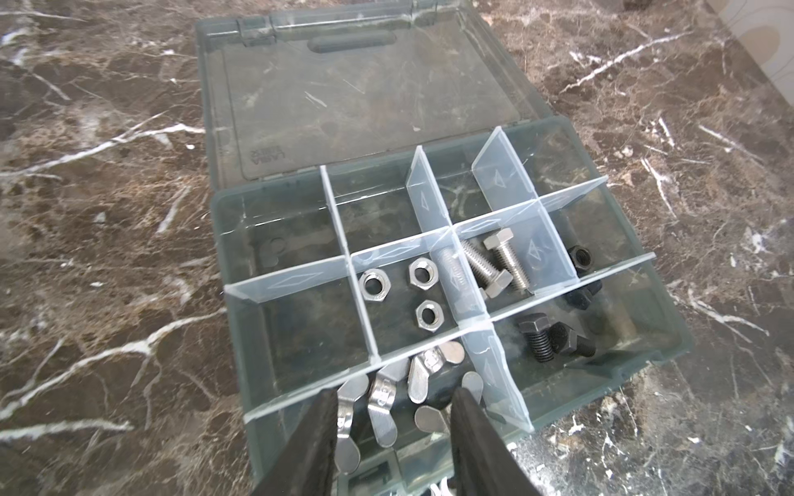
(1) To increase the gap between the silver screw at (497,242) and the lid by moving only the silver screw at (497,242), do I sweep it right or left in the image? Return JSON.
Solution: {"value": "right"}
(2) Which side of the silver screw at (497,242), left or right in the camera view, faces away from the lid? Return JSON.
Solution: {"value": "right"}
